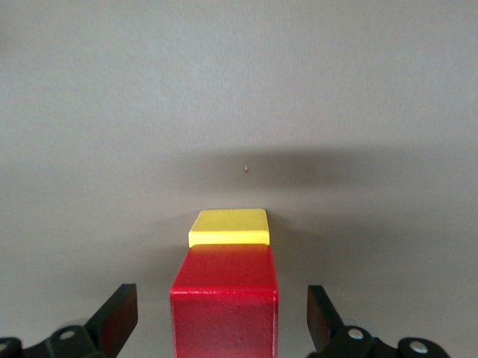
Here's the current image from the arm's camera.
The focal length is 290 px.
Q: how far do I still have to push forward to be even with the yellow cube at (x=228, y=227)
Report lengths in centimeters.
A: 2.5 cm forward.
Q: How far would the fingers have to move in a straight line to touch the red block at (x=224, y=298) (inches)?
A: I'd put it at 1.2 in.
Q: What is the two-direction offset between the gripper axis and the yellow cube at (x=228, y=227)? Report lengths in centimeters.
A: It's 0.2 cm right and 3.1 cm up.
